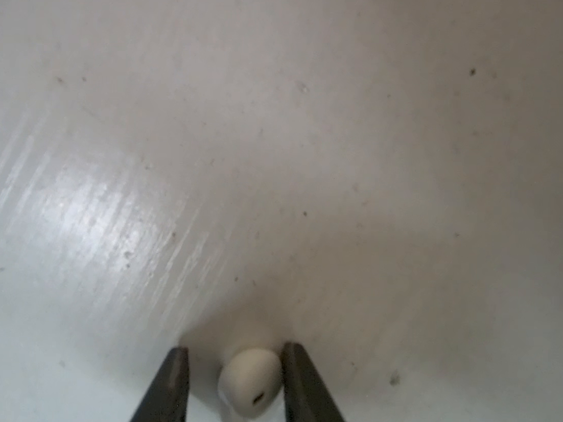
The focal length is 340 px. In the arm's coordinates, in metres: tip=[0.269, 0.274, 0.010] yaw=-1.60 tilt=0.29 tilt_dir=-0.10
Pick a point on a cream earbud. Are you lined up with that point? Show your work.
Cream earbud: at (251, 381)
Where the gripper would land: (232, 365)
Gap right in the picture ≈ 0.005 m
Gap up in the picture ≈ -0.003 m
Picture right, in the arm's axes = (cos(yaw), sin(yaw)) = (cos(-1.60), sin(-1.60)) = (-0.029, -1.000)
Picture up, in the arm's axes = (-sin(yaw), cos(yaw)) = (1.000, -0.029)
Move = gap right · picture right + gap up · picture up = 0.005 · (-0.029, -1.000) + (-0.003) · (1.000, -0.029) = (-0.003, -0.005) m
New position = tip + move = (0.269, 0.274) + (-0.003, -0.005) = (0.266, 0.269) m
Distance to move = √((-0.003)² + (-0.005)²) = 0.006 m
Lined up (within 0.02 m)? 0.006 < 0.02, so yes
